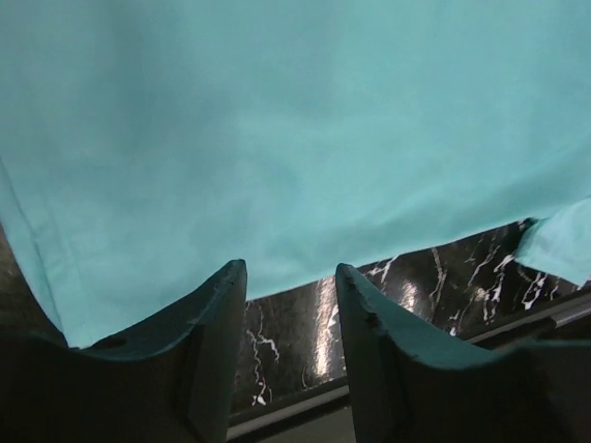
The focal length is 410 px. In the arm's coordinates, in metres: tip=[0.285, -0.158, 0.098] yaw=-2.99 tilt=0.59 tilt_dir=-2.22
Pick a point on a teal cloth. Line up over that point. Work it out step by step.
Teal cloth: at (294, 101)
Going straight down, the gripper lands at: (225, 192)
Gap right in the image ≈ 0.039 m
Gap up in the image ≈ 0.045 m
Image right, in the arm's axes = (cos(yaw), sin(yaw)) = (cos(-2.99), sin(-2.99)) = (-0.989, -0.151)
Image up, in the arm's axes = (-sin(yaw), cos(yaw)) = (0.151, -0.989)
Move = gap right · image right + gap up · image up = 0.039 · (-0.989, -0.151) + 0.045 · (0.151, -0.989) = (-0.032, -0.050) m
New position = tip + move = (0.285, -0.158) + (-0.032, -0.050) = (0.253, -0.208) m
Distance to move = √((-0.032)² + (-0.050)²) = 0.059 m
Lined up already (within 0.02 m)? 0.059 ≥ 0.02, so no
